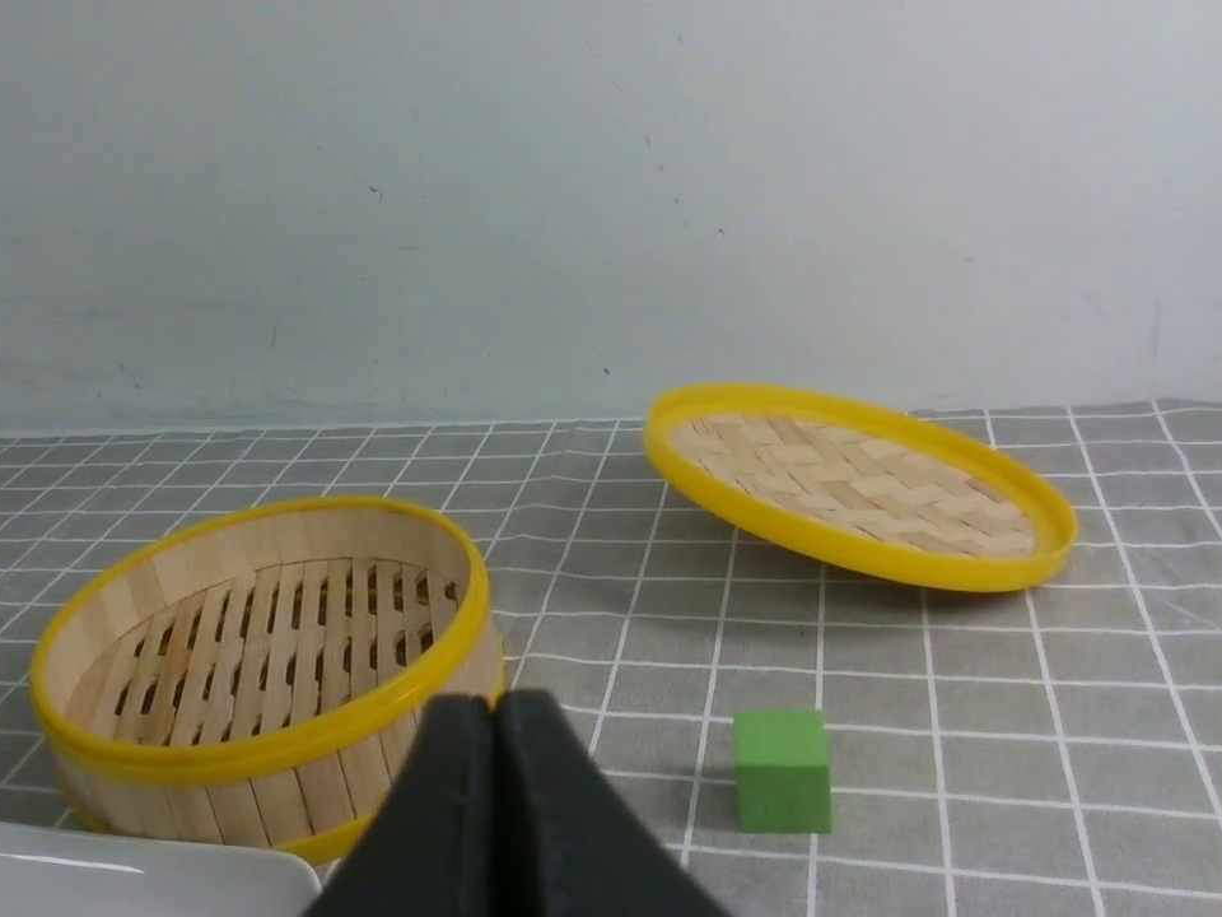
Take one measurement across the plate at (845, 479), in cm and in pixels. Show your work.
Actual span ≈ 23.9 cm
Opposite edges: (647, 424), (1069, 548)
Span in pixels = sqrt((1069 - 647)^2 + (548 - 424)^2) = 440 px
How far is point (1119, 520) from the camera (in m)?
0.648
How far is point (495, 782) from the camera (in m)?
0.097
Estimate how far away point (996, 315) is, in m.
0.782
